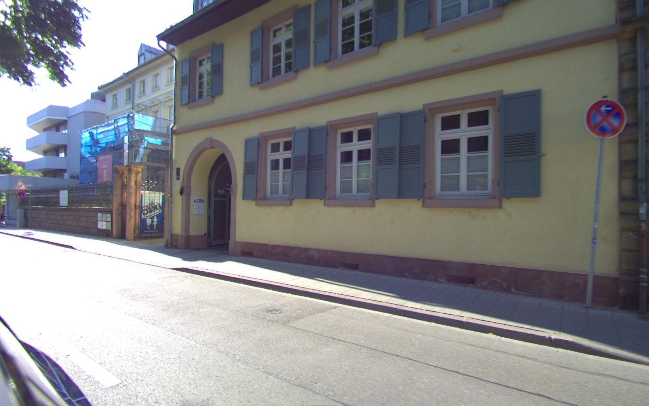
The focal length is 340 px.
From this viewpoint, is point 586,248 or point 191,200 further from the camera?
point 191,200

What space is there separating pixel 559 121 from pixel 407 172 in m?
2.79

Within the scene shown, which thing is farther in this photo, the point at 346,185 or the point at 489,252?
the point at 346,185

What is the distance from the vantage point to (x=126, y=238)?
50.8 feet

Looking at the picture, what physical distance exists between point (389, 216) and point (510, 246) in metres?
2.44

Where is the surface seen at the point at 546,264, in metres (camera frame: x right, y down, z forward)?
(3.88, 1.04, 5.77)

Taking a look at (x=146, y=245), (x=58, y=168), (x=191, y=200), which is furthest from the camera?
(x=58, y=168)

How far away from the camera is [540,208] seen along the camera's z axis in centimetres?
586

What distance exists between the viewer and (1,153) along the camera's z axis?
1599 inches

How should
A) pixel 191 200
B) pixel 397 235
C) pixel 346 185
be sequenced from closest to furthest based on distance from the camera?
pixel 397 235 < pixel 346 185 < pixel 191 200

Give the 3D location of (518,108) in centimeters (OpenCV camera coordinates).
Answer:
(357, -163, 606)

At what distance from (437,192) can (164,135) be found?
20.3 meters

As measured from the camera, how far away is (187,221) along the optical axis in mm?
12824

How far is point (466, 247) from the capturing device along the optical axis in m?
6.58

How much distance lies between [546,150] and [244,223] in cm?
805

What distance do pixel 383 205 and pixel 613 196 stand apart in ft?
13.0

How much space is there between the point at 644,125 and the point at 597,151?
633 millimetres

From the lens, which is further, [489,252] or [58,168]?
[58,168]

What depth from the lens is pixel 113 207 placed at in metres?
16.4

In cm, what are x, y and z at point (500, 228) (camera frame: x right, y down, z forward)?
(335, 48, 624)

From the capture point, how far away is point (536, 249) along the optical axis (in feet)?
19.2

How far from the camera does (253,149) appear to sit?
10.4m

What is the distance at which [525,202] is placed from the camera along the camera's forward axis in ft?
19.7
